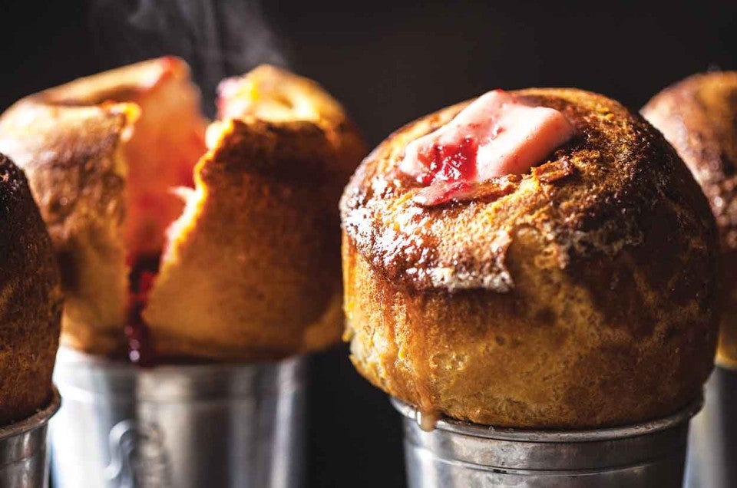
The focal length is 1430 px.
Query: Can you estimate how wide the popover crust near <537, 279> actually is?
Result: 85 millimeters
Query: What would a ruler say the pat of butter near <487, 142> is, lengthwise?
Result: 42 millimeters
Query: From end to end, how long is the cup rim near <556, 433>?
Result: 70 millimeters
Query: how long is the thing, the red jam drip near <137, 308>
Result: 31 millimeters
